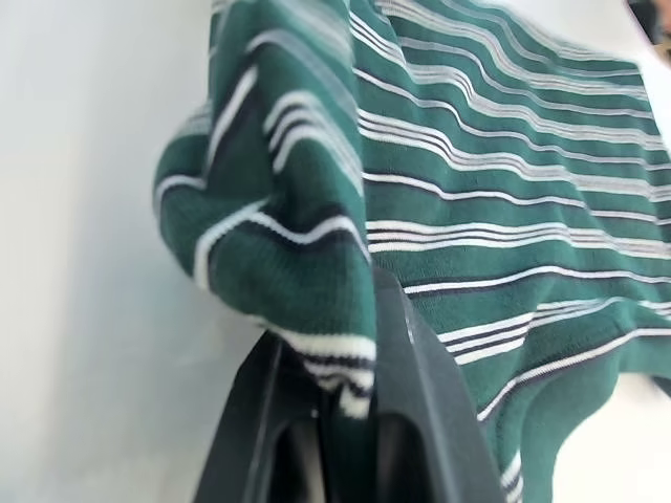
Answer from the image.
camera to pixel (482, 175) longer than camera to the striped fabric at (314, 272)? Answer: Yes
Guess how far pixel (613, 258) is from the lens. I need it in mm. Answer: 179
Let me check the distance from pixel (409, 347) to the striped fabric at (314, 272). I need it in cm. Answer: 2.3
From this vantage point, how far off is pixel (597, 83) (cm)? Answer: 24.5
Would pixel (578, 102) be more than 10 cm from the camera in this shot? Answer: Yes
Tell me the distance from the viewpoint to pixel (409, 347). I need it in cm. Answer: 5.9
